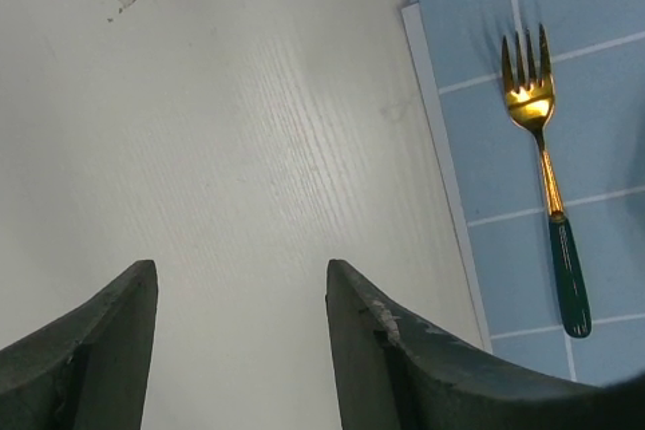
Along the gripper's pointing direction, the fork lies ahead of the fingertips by 5.3 in.
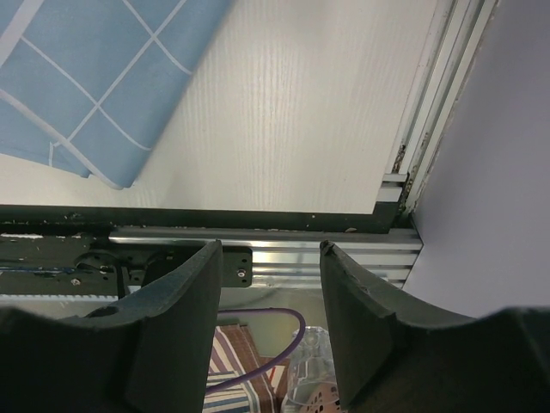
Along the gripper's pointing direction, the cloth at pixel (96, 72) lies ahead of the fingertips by 7.1 in.
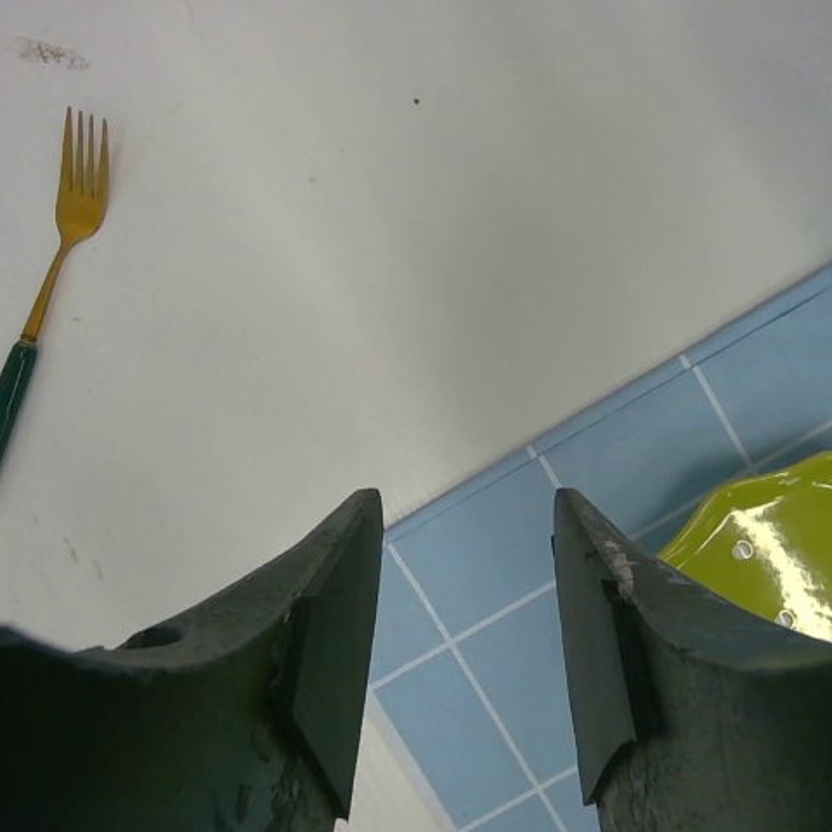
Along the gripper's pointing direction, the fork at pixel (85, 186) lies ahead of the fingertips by 8.2 in.
